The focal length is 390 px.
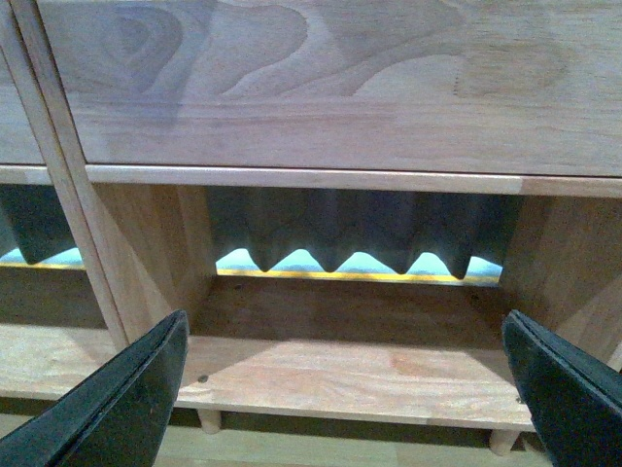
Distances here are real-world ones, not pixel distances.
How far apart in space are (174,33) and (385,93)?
17.1 centimetres

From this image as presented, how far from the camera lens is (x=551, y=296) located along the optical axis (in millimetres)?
566

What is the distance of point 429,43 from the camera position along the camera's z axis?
287 millimetres

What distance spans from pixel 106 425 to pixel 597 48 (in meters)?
0.37

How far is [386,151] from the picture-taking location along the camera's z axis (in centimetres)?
33.3

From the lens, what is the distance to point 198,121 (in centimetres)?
33.3

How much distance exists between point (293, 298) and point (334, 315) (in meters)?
0.10

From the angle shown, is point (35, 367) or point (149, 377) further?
point (35, 367)

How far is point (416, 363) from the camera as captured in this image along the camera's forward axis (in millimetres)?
598

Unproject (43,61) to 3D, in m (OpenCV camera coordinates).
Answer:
(-0.221, -0.146, 0.316)

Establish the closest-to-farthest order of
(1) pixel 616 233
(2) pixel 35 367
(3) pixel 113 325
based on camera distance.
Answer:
1. (1) pixel 616 233
2. (3) pixel 113 325
3. (2) pixel 35 367

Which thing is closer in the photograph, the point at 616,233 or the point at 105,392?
the point at 105,392

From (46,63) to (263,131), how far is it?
18.7cm

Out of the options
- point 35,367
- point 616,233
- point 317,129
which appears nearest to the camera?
point 317,129

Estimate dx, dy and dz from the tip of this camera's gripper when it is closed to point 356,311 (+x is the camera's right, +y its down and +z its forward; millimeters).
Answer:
(76, 115, 623)

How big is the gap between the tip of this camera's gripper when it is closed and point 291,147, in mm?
260

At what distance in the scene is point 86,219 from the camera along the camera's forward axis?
401 millimetres

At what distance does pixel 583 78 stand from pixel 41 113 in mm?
451

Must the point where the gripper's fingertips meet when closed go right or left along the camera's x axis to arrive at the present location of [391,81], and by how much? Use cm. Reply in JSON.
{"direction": "right", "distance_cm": 5.5}

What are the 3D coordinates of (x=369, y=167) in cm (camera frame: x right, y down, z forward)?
(5.2, -6.2, 34.3)

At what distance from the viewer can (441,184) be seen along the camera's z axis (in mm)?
342

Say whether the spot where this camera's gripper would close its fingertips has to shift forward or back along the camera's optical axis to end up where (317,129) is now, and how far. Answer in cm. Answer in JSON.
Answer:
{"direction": "forward", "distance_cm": 22.8}

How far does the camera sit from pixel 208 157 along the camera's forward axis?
0.35m

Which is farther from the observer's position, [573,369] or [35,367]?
[35,367]

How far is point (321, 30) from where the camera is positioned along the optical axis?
0.944 feet

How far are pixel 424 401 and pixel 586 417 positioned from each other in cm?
51.5

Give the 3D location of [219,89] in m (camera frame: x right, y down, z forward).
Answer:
(-0.076, -0.122, 0.317)
